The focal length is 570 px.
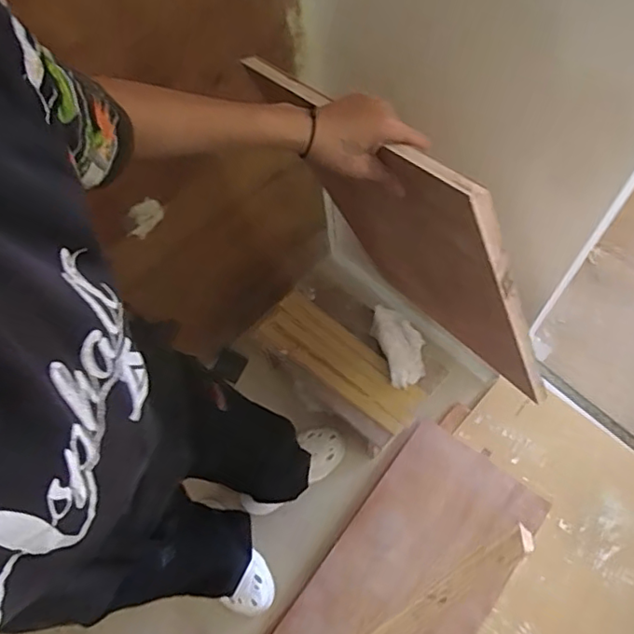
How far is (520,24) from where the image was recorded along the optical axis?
2.771 ft

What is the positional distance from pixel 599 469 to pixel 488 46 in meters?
0.928

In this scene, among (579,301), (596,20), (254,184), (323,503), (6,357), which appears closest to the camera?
(6,357)

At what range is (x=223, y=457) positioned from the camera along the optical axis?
125.7 centimetres

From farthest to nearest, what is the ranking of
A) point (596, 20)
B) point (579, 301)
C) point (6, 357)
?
point (579, 301) → point (596, 20) → point (6, 357)

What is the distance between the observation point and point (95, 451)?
1.088ft

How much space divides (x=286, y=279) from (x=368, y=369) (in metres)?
0.350

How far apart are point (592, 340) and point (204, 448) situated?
0.983 meters

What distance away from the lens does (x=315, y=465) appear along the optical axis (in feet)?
4.302

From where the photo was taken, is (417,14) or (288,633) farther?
(288,633)

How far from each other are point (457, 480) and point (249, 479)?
464 mm

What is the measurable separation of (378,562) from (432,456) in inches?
10.37

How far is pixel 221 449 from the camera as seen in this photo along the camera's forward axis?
125.3cm

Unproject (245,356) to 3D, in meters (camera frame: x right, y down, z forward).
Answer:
(-0.182, 0.101, 1.466)

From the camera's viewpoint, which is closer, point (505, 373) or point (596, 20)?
point (596, 20)

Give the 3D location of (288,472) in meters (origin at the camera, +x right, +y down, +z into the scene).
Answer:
(-0.061, 0.333, 1.232)

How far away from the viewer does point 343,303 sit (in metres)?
1.349

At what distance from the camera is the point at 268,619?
48.40 inches

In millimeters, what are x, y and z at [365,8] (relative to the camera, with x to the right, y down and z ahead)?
(81, -511, 953)

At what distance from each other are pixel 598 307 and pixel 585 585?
0.662 meters

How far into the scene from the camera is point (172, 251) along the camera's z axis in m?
1.107

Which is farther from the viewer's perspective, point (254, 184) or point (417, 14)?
point (254, 184)

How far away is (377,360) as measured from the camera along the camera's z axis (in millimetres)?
1291
